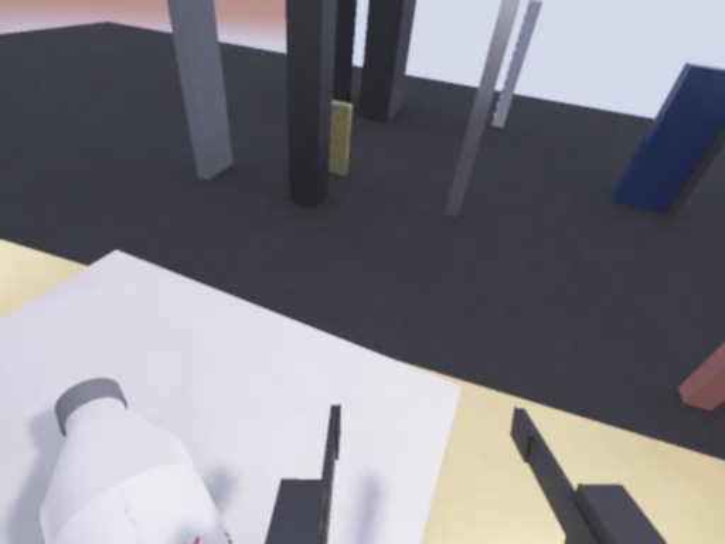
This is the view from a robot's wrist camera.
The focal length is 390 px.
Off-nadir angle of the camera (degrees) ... 51 degrees
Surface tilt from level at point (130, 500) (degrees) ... 8 degrees
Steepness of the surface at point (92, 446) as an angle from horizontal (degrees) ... 24 degrees
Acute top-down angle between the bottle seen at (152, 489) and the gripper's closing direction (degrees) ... 49 degrees
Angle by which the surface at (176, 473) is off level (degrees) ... 47 degrees
